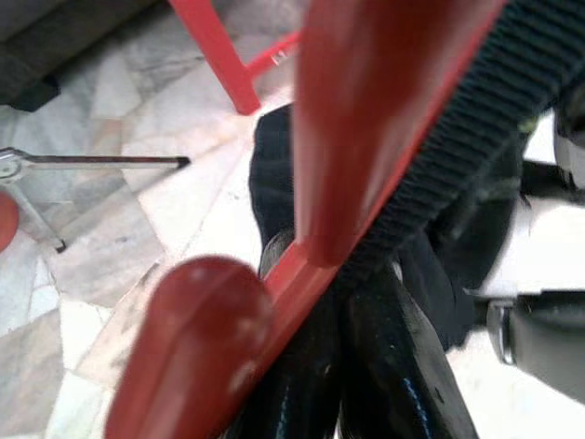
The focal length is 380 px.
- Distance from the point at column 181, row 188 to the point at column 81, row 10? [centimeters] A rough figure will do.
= 47
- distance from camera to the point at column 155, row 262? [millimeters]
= 874
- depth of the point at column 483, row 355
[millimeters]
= 641
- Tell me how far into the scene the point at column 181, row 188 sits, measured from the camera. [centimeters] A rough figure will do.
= 90
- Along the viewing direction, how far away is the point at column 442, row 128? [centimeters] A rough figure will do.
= 7
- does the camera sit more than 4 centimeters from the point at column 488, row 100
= yes
